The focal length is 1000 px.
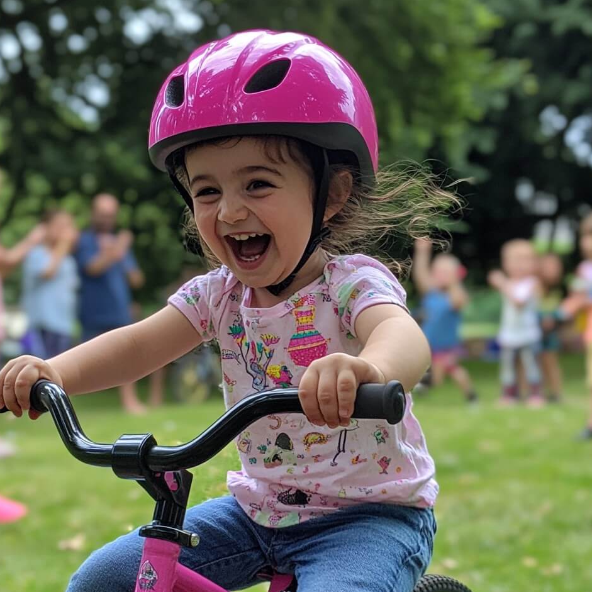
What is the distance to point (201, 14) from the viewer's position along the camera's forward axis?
534 inches

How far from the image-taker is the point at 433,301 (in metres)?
12.0

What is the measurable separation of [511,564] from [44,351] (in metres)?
6.35

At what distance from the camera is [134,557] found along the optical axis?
2095mm

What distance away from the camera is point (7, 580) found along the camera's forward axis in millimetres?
4136

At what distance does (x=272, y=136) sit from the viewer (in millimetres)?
2156

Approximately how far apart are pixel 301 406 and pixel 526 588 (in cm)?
277

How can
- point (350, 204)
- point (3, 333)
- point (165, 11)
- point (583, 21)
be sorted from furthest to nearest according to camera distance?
point (583, 21) → point (165, 11) → point (3, 333) → point (350, 204)

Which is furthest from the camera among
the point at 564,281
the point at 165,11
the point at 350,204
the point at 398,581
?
the point at 564,281

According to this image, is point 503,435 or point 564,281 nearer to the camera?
point 503,435

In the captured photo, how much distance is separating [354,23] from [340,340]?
37.7 ft

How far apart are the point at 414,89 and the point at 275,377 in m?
12.3

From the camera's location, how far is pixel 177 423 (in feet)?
26.3

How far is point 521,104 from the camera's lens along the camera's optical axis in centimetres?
1828

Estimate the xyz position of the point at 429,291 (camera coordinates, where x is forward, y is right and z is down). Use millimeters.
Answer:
(12029, 1601, -53)

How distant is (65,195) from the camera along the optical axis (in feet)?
47.6

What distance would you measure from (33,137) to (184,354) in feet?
40.9

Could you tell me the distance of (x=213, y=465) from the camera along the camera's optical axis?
238 cm

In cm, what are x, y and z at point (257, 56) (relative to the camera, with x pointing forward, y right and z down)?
(218, -8, -52)

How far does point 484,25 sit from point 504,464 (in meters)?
9.48

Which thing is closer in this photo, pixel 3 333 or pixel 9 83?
pixel 3 333

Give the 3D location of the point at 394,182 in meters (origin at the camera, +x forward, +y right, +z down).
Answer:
(2.52, 0.25, -0.29)

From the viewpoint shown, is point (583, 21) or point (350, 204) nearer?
point (350, 204)
